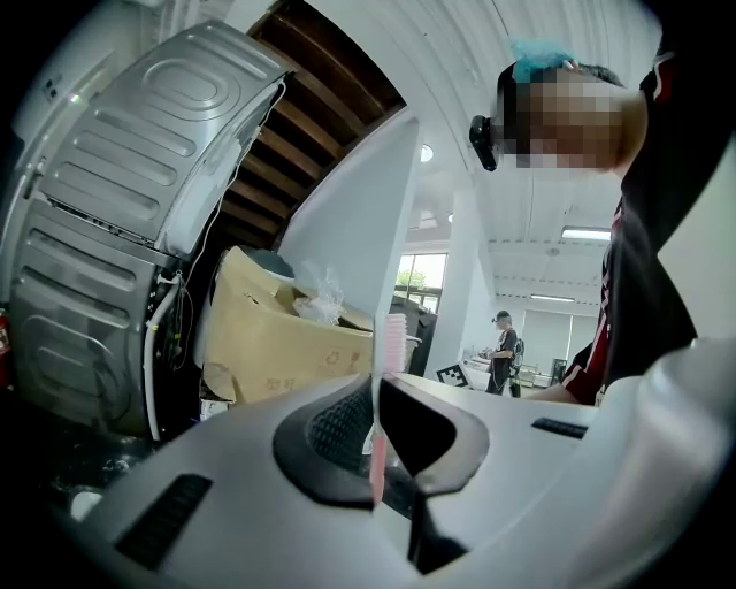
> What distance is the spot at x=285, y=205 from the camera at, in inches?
Roughly 65.3 inches from the viewpoint.
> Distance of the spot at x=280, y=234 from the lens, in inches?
Maybe 74.1 inches.
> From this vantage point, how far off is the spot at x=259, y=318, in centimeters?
It's 25.0 centimeters away.
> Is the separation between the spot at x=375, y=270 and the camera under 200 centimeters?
Yes.
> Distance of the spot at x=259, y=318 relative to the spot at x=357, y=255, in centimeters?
Roughly 81.5 centimeters.
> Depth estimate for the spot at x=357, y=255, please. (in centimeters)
101.8 centimeters or so.
